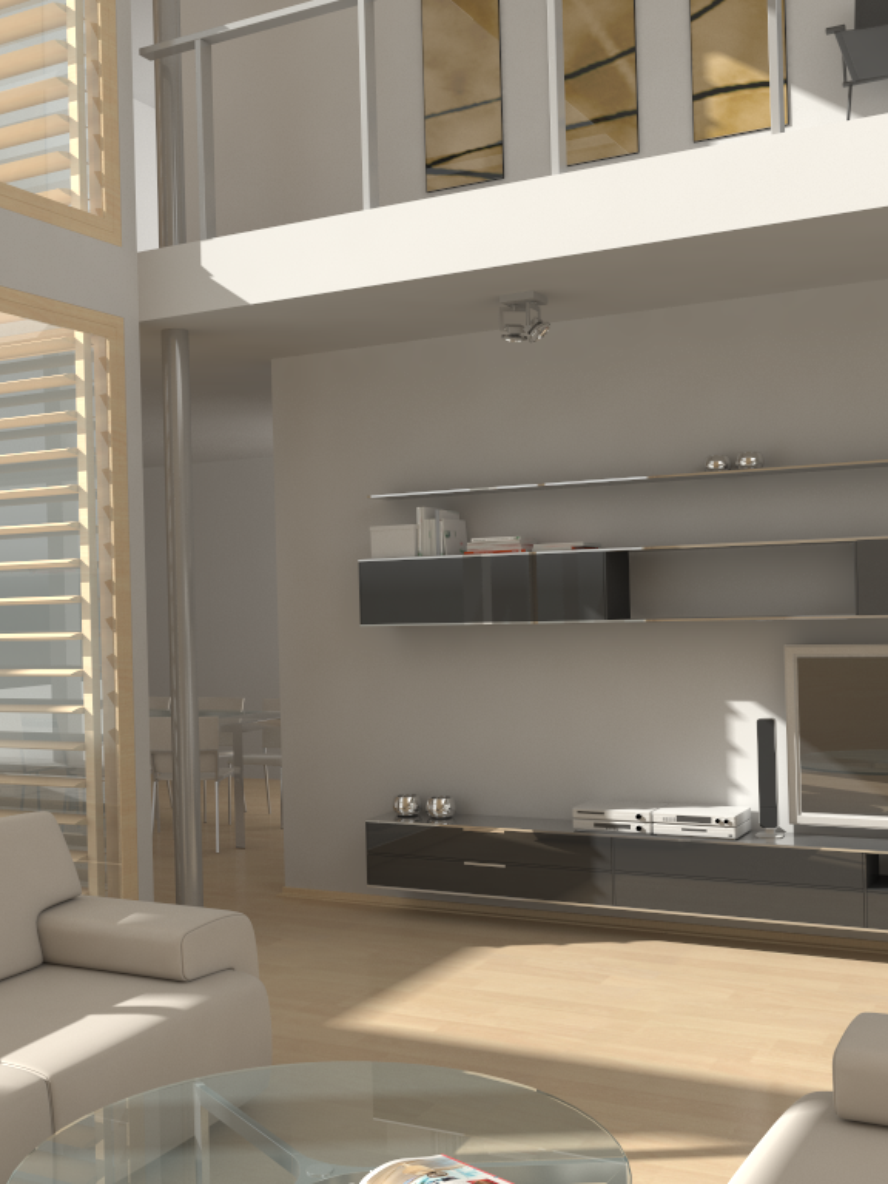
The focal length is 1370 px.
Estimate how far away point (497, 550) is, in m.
6.104
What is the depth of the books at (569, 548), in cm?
598.2
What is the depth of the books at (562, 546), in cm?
597.2
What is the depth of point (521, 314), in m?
5.531
